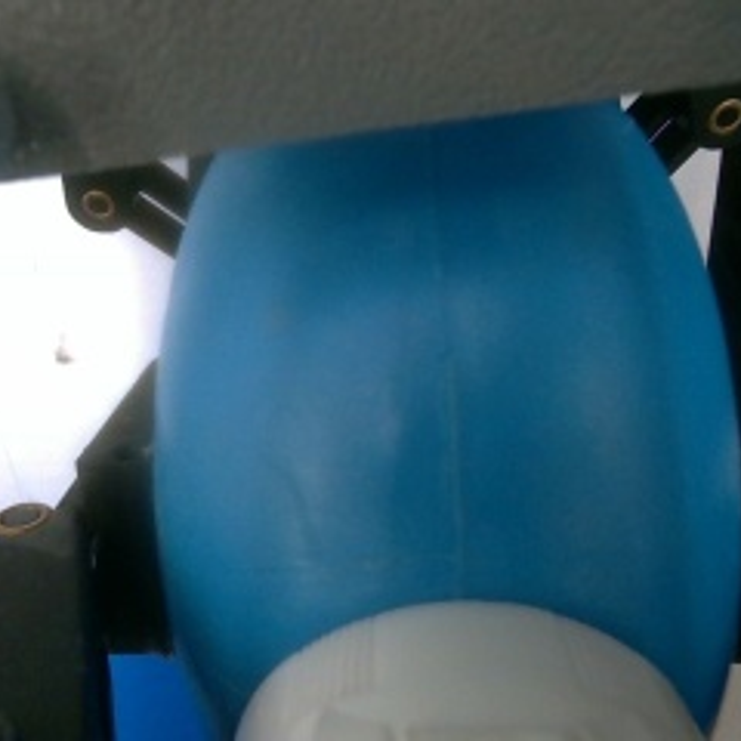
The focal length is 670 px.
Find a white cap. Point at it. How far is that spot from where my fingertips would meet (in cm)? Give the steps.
Where the fingertips would meet: at (391, 415), depth ≈ 11.4 cm
White cap: at (449, 671), depth ≈ 5.5 cm
Forward = object depth - fingertip depth = 5.5 - 11.4 = -5.9 cm
Right of the fingertips ≈ 0.0 cm
Down from the fingertips ≈ 1.7 cm
Distance = √(forward² + right² + down²) = √((-5.9)² + 0.0² + 1.7²) = 6.1 cm
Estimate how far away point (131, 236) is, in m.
0.263
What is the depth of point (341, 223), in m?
0.066
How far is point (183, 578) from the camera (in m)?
0.072
